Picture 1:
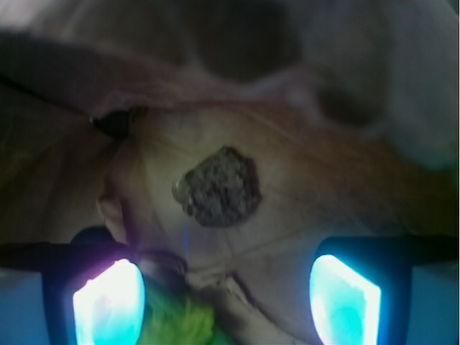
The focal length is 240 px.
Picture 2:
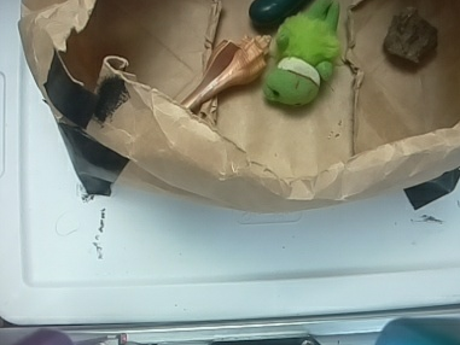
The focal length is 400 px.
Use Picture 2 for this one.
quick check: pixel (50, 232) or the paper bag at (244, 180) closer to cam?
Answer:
paper bag at (244, 180)
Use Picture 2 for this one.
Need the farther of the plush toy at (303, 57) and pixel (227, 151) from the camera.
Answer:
plush toy at (303, 57)
